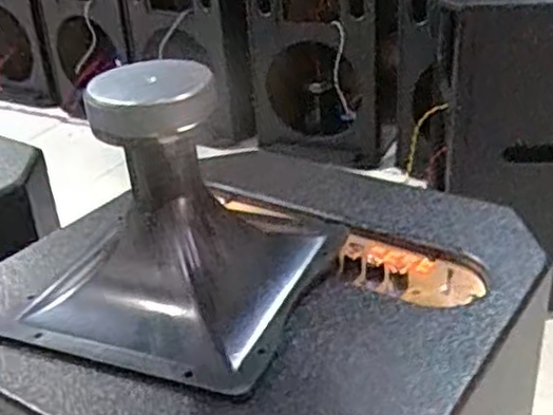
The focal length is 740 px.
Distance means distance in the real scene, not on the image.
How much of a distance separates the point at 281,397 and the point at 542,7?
944 millimetres

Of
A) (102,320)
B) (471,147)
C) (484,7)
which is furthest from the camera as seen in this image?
(471,147)

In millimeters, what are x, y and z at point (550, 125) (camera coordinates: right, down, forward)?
(460, -138, 1232)

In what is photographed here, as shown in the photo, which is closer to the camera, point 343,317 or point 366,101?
point 343,317

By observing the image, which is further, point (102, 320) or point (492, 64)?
point (492, 64)

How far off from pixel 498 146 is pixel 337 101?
2.607 feet

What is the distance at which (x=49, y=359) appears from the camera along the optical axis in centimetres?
46.2

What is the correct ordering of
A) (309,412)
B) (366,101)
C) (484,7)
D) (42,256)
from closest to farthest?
(309,412), (42,256), (484,7), (366,101)

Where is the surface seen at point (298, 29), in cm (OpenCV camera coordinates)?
(5.6, -46.3, 191.9)

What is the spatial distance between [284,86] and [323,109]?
0.431 feet

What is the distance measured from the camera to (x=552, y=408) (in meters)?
1.168

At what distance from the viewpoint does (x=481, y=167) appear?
1.280 metres

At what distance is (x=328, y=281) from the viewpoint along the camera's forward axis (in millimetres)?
516

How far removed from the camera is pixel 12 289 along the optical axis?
0.526 meters

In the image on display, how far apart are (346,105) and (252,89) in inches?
12.01

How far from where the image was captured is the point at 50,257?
1.830 feet

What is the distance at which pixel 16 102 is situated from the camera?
2473mm

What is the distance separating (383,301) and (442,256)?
0.238ft

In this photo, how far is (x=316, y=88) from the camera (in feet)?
6.608

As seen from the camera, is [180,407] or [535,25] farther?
[535,25]

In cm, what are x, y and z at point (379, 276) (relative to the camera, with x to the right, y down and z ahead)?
(7.4, 4.9, 53.1)

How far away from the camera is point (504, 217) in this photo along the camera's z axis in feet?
1.893

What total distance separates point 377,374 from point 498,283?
5.05 inches
